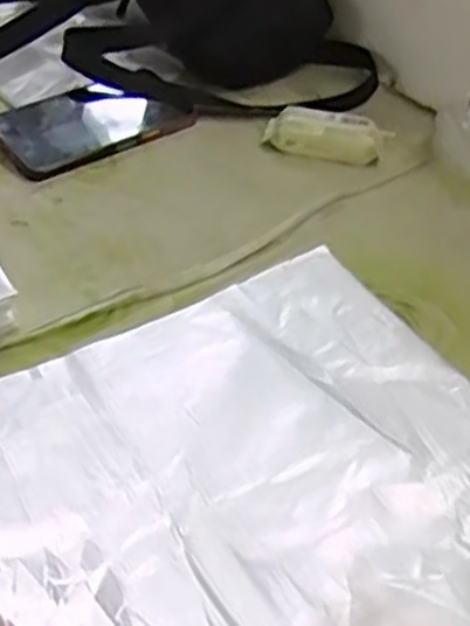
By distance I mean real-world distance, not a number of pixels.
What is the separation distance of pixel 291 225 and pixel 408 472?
226 mm

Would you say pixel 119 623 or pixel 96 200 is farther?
pixel 96 200

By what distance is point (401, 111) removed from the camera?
0.835 meters

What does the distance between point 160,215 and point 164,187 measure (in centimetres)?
3.9

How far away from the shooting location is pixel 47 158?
0.684 m

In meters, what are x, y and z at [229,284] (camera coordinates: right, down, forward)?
(-0.004, -0.019, 0.597)

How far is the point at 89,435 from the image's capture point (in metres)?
0.488

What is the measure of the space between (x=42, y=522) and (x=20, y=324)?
0.474ft

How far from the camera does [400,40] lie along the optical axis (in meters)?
0.792

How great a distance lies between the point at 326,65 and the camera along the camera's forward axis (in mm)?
840

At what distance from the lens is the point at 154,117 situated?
74.4 centimetres

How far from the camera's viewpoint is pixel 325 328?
1.859 feet

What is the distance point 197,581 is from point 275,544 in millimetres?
46

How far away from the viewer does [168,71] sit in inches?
31.25

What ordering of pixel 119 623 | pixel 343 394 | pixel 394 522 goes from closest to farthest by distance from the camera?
1. pixel 119 623
2. pixel 394 522
3. pixel 343 394

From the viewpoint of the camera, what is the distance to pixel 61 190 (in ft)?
2.182

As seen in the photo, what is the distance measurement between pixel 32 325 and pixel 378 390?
0.214 metres

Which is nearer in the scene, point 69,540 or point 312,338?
point 69,540

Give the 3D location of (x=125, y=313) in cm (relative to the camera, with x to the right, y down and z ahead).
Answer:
(-7.0, 0.0, 56.8)

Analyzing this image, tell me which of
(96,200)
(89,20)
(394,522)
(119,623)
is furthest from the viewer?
(89,20)

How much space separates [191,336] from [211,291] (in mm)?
54

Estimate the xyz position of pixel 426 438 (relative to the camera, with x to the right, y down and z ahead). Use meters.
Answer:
(0.107, 0.071, 0.508)

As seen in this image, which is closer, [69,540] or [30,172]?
[69,540]
